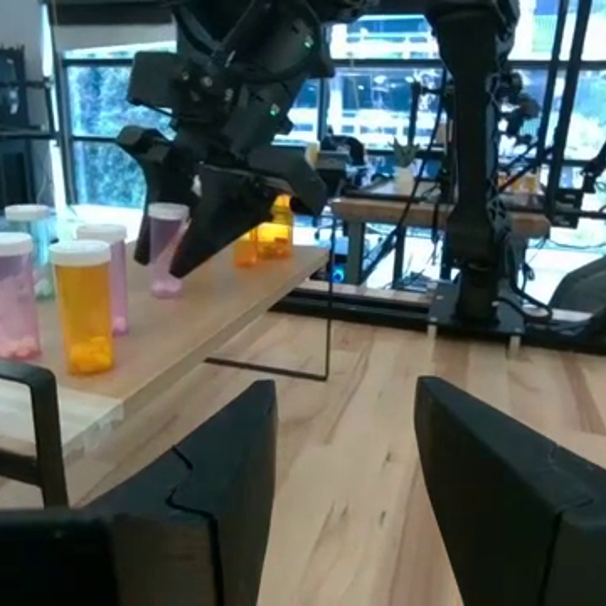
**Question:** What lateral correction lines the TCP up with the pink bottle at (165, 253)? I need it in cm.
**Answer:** 10.0 centimetres to the left.

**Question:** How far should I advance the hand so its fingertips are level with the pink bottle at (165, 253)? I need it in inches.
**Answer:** Roughly 10.6 inches.

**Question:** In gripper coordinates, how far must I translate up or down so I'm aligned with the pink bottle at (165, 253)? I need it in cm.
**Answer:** 3.8 centimetres down.

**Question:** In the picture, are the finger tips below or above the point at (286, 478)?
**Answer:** Above.

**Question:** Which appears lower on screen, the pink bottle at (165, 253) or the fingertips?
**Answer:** The fingertips.

